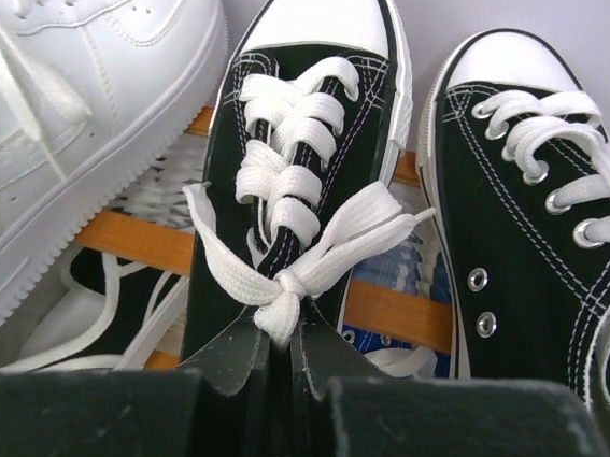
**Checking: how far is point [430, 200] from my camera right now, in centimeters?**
Approx. 20.2 cm

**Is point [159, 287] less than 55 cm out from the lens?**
Yes

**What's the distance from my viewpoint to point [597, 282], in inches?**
Approx. 4.7 in

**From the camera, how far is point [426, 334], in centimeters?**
Approx. 18.6 cm

